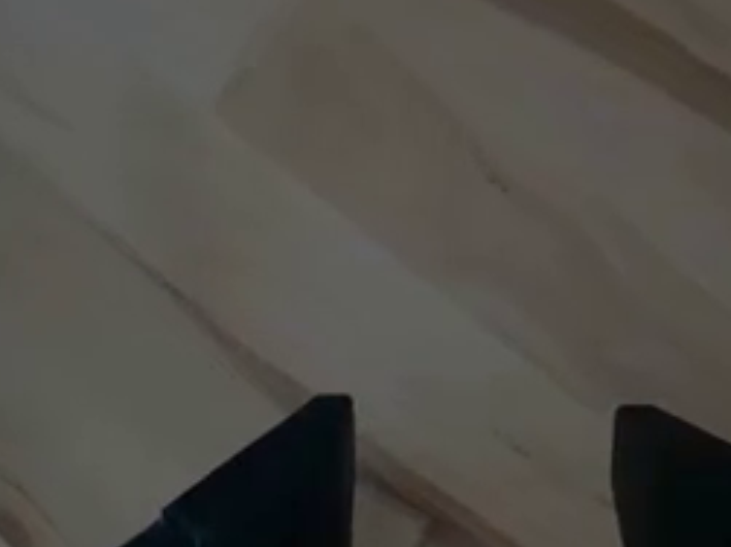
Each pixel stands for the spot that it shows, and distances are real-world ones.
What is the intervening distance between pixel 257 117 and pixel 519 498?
0.13 meters

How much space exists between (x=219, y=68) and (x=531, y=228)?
0.342 ft

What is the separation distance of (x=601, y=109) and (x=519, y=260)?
0.05 m

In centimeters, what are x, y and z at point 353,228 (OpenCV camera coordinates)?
(-0.3, -1.3, 26.8)

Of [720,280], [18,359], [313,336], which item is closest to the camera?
[720,280]

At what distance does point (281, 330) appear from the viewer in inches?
10.68

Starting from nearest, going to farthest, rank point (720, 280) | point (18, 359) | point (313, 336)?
point (720, 280) < point (313, 336) < point (18, 359)

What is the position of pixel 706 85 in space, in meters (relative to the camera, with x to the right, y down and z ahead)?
(0.091, -0.050, 0.248)

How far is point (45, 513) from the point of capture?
28.4 cm

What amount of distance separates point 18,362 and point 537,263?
0.16 metres

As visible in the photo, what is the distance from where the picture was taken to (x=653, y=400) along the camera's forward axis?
9.64 inches

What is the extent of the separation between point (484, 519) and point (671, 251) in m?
0.09

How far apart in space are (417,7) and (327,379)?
109mm

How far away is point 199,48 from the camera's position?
0.934 feet

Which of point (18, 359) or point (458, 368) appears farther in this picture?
point (18, 359)

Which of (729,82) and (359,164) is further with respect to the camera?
(359,164)

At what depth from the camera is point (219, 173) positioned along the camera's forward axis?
0.28 m

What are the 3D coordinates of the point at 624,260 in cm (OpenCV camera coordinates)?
(6.9, -0.4, 25.0)

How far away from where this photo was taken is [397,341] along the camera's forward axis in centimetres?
26.3

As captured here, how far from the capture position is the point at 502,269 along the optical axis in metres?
0.26

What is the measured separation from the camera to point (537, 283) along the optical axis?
0.836ft

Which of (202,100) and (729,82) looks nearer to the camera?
(729,82)

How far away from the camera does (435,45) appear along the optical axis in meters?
0.27
